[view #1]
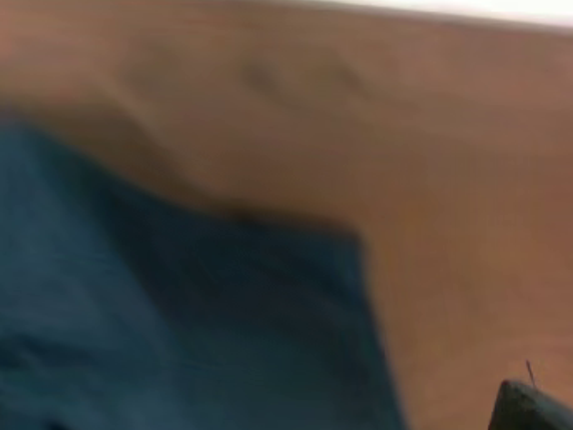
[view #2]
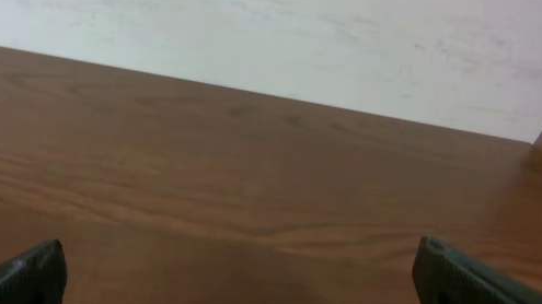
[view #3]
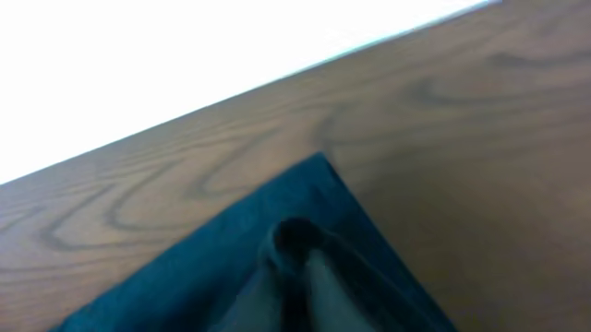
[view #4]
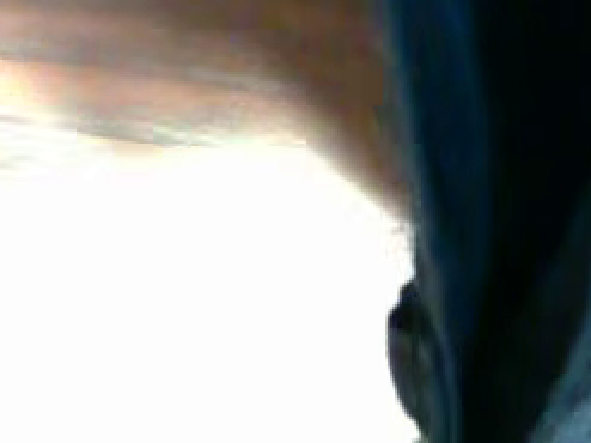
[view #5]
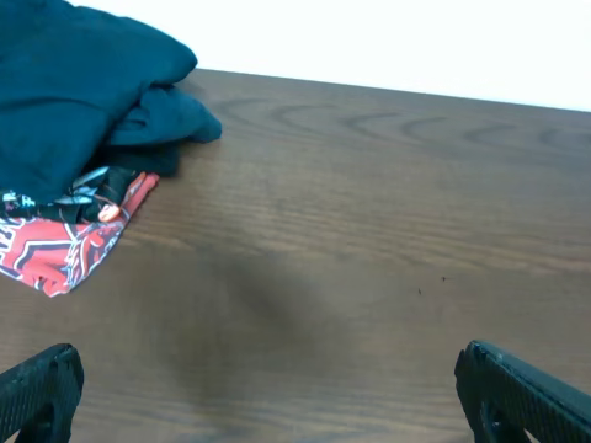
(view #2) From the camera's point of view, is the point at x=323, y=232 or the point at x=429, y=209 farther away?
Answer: The point at x=429, y=209 is more distant.
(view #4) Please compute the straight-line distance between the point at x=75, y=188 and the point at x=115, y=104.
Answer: 1.6 cm or so.
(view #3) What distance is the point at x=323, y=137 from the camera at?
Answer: Maybe 28.4 cm.
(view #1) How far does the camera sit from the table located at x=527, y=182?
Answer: That's 46.6 cm.
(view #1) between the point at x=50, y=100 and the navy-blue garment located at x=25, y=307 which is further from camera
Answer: The point at x=50, y=100 is farther.
